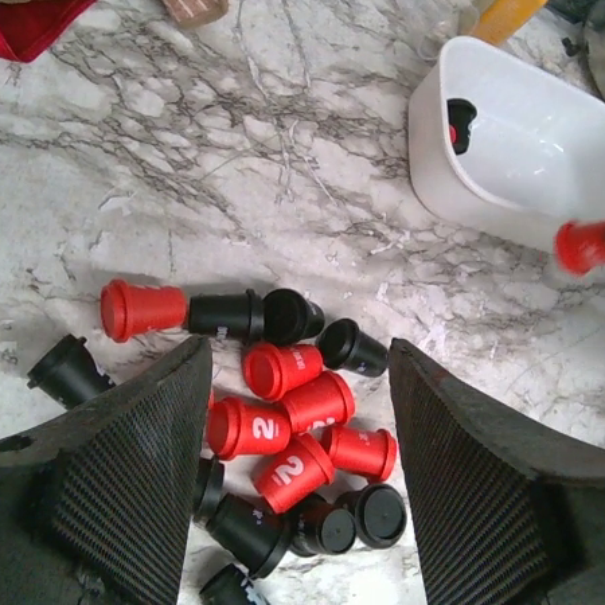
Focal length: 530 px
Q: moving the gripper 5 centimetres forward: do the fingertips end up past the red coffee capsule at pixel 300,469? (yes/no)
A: Yes
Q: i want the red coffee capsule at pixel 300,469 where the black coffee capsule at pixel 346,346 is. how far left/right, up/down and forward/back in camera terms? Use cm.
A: 2.9 centimetres to the right, 6.8 centimetres up, 3.6 centimetres forward
